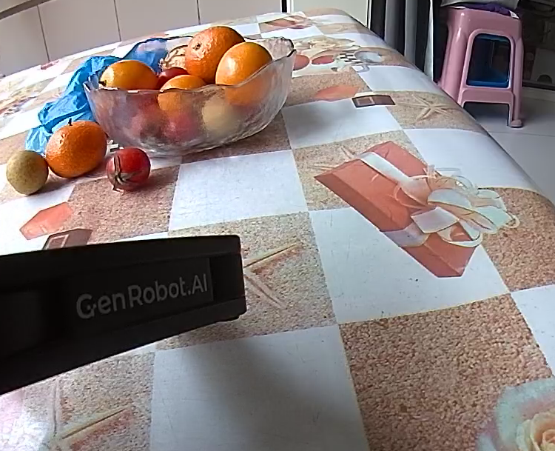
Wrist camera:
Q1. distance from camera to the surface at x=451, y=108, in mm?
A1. Estimated at 286 mm.

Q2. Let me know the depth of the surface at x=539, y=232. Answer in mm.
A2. It's roughly 173 mm from the lens.

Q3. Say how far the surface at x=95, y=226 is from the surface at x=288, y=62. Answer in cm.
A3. approx 13.3 cm

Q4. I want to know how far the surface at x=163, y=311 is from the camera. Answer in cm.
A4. I'd estimate 8.3 cm.

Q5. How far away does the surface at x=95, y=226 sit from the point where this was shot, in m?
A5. The surface at x=95, y=226 sits about 0.211 m away.

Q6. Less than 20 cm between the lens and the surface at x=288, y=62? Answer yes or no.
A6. no

